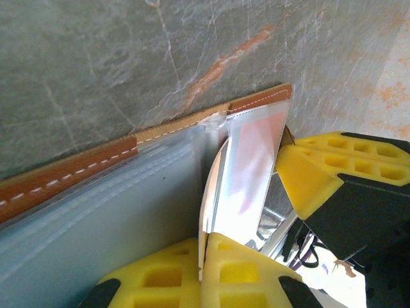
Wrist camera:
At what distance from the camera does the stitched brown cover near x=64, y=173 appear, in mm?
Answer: 55
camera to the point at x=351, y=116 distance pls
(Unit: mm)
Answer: 394
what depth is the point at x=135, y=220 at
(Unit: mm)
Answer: 74
